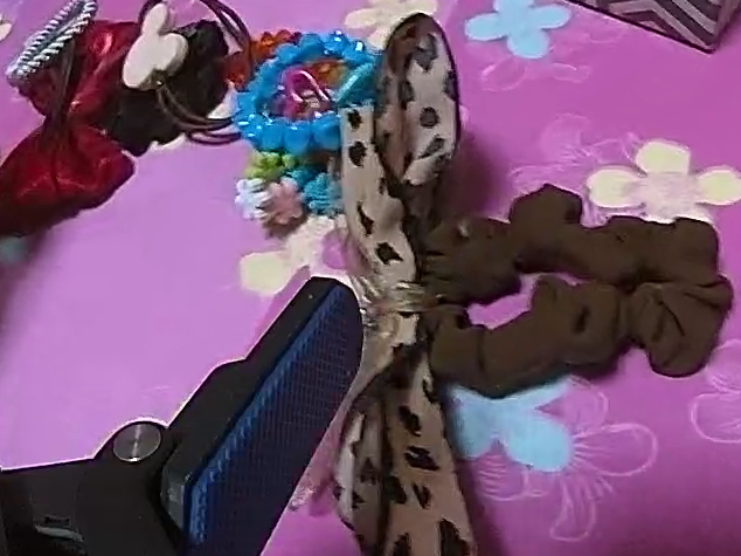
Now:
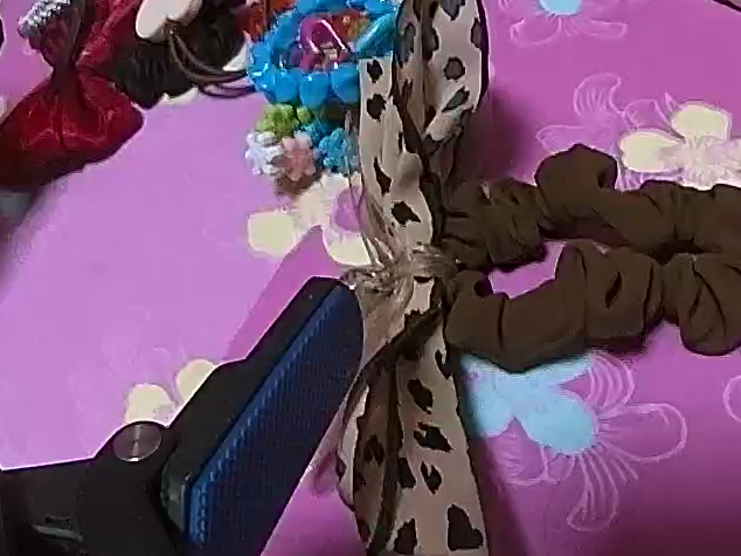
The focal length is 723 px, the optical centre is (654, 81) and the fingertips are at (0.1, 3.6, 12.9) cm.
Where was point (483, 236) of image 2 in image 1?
[461, 272]
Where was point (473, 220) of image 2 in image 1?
[451, 258]
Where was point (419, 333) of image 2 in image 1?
[405, 364]
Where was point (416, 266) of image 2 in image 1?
[400, 302]
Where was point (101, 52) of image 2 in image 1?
[90, 101]
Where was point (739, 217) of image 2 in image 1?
[698, 247]
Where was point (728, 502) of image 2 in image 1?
[698, 512]
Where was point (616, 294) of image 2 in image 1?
[586, 323]
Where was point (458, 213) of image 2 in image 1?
[437, 252]
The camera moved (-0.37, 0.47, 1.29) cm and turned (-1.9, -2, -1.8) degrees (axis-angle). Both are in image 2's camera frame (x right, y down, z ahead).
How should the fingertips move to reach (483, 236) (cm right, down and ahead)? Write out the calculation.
In image 1: (461, 272)
Lens distortion: small
Corrected for the turn = (461, 272) rotated by (1.9, 2, 1.8) degrees = (484, 239)
Disparity in y = 239 − 236 = 3 px, too small to triangulate
Depth by eye ≈ 16.5 cm
Right of the camera ≈ -4.0 cm
Down from the camera ≈ 3.7 cm
Offset = (right, down, depth) − fingertips = (-4.0, 3.7, 16.5) − (0.1, 3.6, 12.9) = (-4.1, 0.1, 3.6) cm
Between the fingers? no
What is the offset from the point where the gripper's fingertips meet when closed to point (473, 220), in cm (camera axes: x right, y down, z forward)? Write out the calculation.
In image 1: (451, 258)
Lens distortion: small
Corrected for the turn = (451, 258) rotated by (1.9, 2, 1.8) degrees = (474, 225)
Disparity in y = 225 − 220 = 5 px, too small to triangulate
Depth by eye ≈ 16.6 cm
Right of the camera ≈ -4.3 cm
Down from the camera ≈ 3.3 cm
Offset = (right, down, depth) − fingertips = (-4.3, 3.3, 16.6) − (0.1, 3.6, 12.9) = (-4.4, -0.3, 3.7) cm
Between the fingers? no
